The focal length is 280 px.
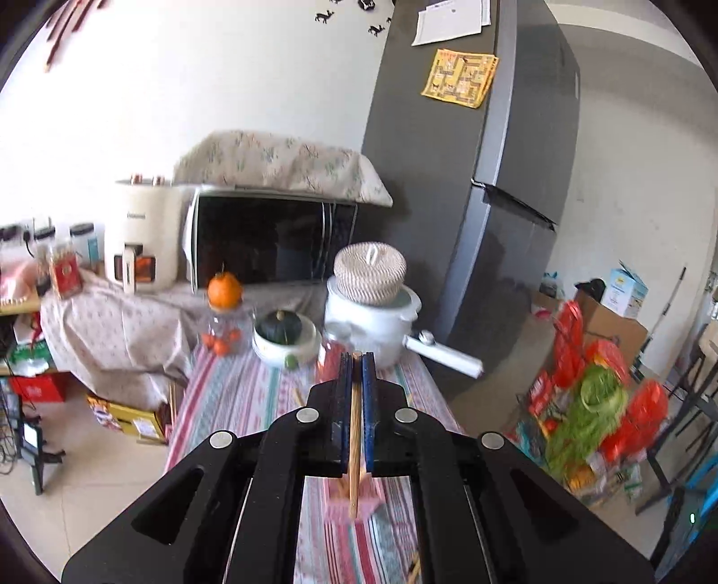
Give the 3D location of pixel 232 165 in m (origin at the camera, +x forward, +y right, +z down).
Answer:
(0.513, -0.275, -0.278)

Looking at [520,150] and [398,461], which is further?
[520,150]

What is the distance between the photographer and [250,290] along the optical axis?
2.322 ft

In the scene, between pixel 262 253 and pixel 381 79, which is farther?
pixel 381 79

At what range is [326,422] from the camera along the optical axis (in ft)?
0.268

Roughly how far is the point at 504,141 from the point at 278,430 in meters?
0.758

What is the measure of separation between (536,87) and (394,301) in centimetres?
82.3

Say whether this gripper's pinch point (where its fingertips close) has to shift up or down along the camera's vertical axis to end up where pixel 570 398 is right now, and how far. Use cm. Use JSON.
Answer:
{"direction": "down", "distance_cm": 14.9}

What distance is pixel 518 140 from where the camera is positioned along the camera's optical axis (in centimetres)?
59.3

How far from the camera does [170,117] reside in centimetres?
60.2

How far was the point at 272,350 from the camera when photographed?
1.897ft

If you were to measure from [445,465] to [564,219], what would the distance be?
3102mm

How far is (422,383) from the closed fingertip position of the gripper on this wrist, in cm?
59.6

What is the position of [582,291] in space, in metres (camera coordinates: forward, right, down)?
(0.884, 0.941, -0.010)

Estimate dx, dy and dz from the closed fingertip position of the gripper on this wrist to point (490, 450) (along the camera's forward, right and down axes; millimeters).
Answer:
(-65, 39, 11)

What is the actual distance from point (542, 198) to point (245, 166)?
3.227ft

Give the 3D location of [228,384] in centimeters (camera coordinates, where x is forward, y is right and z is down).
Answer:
(52.6, -28.0, 19.5)

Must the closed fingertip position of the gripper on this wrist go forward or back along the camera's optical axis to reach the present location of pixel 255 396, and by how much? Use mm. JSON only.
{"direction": "forward", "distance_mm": 389}

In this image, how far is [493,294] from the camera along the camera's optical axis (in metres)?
0.858

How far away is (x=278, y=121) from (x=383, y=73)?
475 millimetres

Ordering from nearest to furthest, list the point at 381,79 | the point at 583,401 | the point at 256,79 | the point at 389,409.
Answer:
the point at 389,409 → the point at 583,401 → the point at 256,79 → the point at 381,79

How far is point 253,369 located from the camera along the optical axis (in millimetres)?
589

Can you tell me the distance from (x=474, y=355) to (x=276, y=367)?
0.750 m

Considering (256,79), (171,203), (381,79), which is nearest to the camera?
(171,203)

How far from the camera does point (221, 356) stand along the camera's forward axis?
595mm

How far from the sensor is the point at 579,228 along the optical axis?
206.4 centimetres
